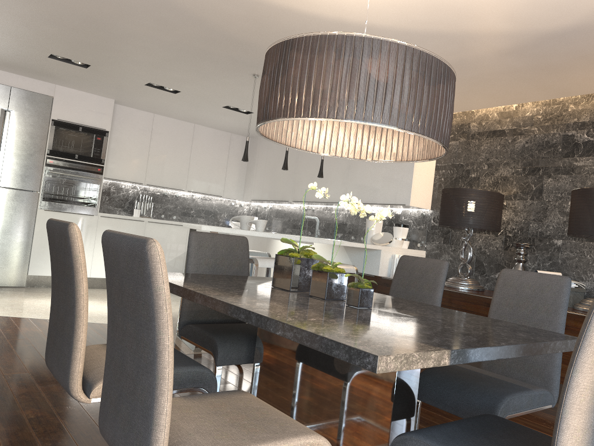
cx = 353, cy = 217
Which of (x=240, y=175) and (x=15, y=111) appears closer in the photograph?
(x=15, y=111)

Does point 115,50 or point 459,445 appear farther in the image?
point 115,50

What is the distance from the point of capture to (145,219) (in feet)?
23.1

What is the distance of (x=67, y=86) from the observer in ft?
20.6

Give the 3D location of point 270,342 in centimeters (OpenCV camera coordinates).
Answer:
(-37, 56, 228)

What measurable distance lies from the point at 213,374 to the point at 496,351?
1.06 meters

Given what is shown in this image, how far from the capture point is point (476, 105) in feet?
16.7

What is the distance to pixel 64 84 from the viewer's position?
622 centimetres

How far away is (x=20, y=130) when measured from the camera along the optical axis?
238 inches

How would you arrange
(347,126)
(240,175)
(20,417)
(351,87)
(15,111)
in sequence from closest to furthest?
(351,87), (347,126), (20,417), (15,111), (240,175)

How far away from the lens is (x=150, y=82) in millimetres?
5654

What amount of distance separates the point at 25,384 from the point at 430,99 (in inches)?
107

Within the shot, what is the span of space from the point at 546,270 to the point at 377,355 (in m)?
3.92

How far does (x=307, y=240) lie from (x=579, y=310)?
7.64 ft

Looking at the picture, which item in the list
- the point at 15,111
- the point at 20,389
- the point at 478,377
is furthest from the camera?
the point at 15,111

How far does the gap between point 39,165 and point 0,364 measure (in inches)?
149

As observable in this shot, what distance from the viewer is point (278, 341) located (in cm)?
223

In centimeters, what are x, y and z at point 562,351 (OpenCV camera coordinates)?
(70, 45, 172)

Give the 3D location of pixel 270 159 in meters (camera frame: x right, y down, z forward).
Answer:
(-1.26, -0.89, 7.81)

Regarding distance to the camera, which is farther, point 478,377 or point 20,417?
point 20,417

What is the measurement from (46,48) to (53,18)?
971mm

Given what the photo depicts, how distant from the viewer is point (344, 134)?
6.56 ft

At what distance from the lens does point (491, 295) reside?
14.6 ft
